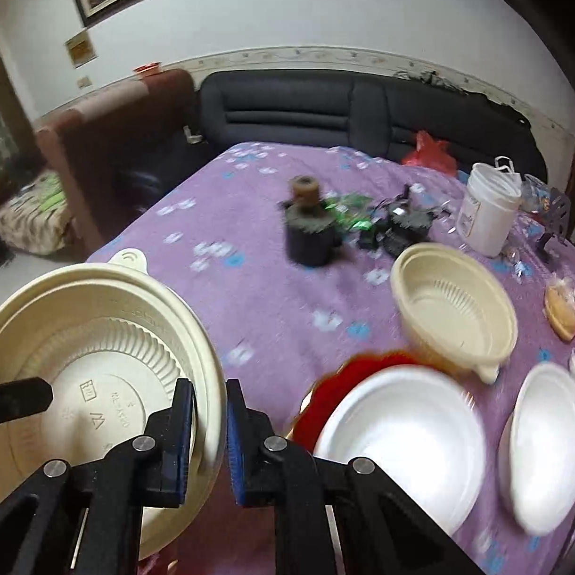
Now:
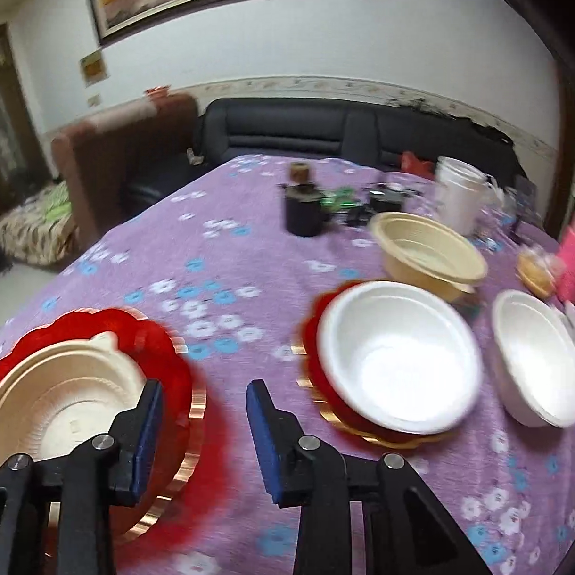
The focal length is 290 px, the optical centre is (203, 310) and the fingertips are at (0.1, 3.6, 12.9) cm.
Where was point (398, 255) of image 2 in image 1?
[419, 329]
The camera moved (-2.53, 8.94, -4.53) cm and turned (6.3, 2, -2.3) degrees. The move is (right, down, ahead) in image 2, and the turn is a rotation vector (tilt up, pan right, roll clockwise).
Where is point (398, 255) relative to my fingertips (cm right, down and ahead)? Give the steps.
Same point in image 1: (419, 329)
Lens distortion: too large to triangulate
Depth by eye ≈ 22.0 cm
Right of the camera ≈ 18.0 cm
Down from the camera ≈ -5.2 cm
Offset = (right, down, depth) − fingertips = (18.0, -5.2, 22.0) − (0.1, 3.6, 12.9) = (17.9, -8.8, 9.1) cm
Is that point where the fingertips would close? no
